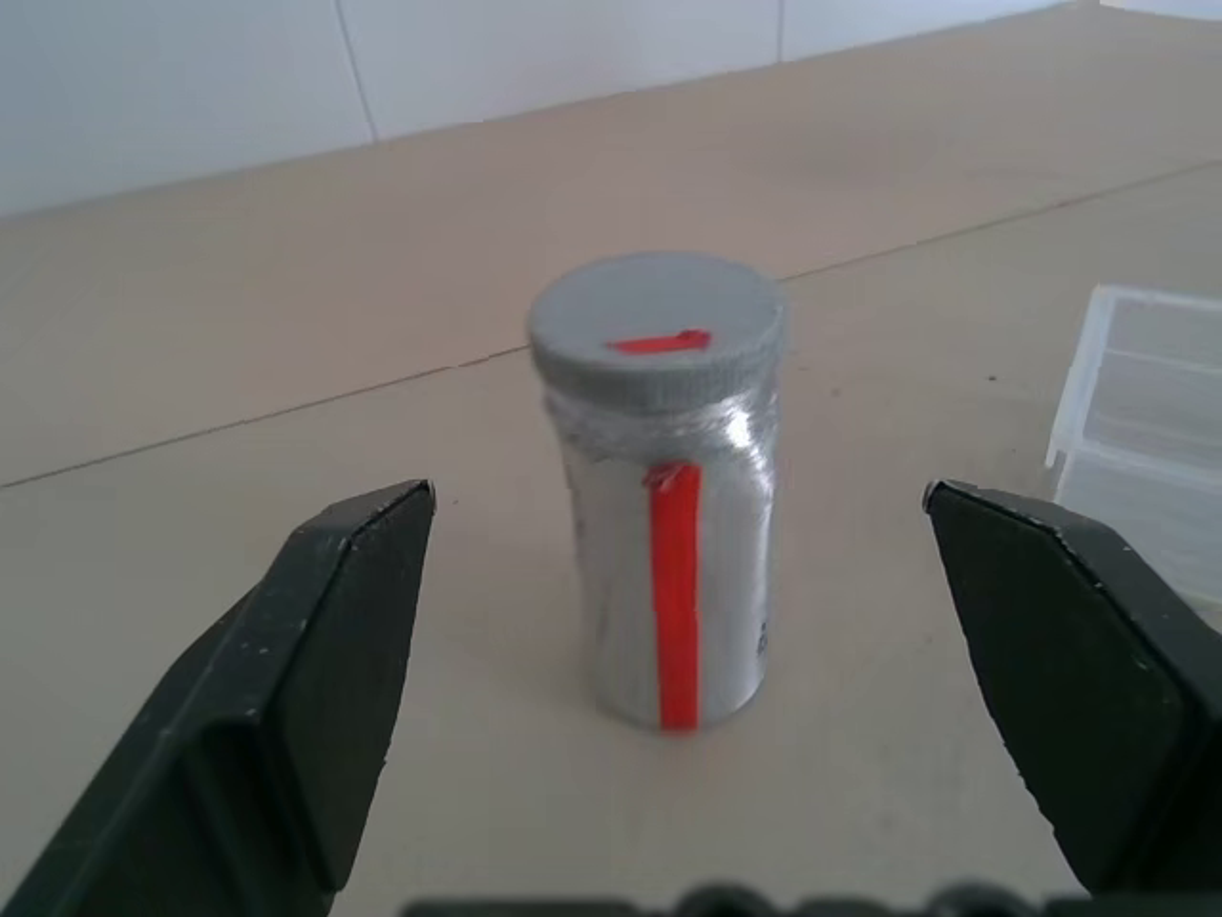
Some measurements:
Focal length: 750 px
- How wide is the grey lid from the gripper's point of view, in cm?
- around 5.0 centimetres
